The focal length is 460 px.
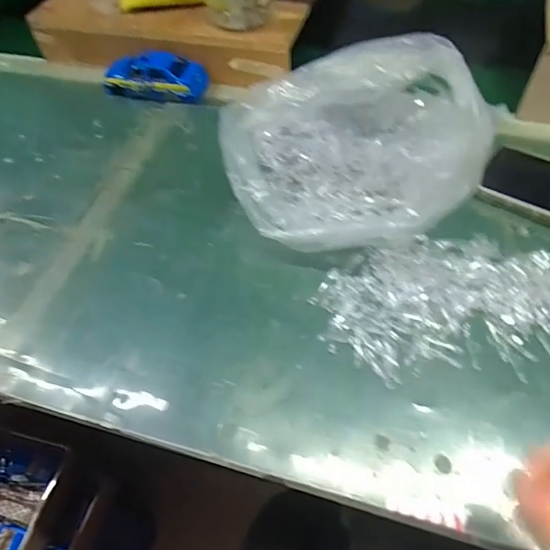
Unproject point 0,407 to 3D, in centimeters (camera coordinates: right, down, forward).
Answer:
(-40.0, 19.3, 66.6)

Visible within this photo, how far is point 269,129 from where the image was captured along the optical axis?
0.48m

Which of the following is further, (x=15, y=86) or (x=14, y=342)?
(x=15, y=86)

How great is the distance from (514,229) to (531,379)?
14.6cm

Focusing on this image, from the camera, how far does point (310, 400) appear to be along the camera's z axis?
338mm

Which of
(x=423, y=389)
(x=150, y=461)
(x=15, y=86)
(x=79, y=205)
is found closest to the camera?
(x=423, y=389)

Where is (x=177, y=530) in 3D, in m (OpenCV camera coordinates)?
(-0.202, 0.528, 0.947)

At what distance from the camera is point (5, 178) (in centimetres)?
48.9

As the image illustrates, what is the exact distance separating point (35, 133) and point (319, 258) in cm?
36.1

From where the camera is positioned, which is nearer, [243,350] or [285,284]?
[243,350]

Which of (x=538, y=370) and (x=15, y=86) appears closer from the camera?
(x=538, y=370)

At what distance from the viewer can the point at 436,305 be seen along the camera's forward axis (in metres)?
0.36

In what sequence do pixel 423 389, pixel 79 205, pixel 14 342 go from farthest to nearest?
pixel 79 205
pixel 14 342
pixel 423 389

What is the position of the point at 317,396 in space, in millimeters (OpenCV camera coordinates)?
(31, 90, 340)

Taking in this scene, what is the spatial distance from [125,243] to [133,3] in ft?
1.06

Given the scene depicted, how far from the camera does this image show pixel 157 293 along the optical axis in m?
0.39

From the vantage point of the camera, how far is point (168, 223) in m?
0.45

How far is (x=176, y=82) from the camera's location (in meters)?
0.53

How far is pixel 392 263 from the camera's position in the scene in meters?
0.39

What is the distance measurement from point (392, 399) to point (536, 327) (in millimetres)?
130

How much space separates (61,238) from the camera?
0.44m

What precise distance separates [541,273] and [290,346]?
0.22 meters

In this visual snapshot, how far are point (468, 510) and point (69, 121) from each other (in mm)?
539
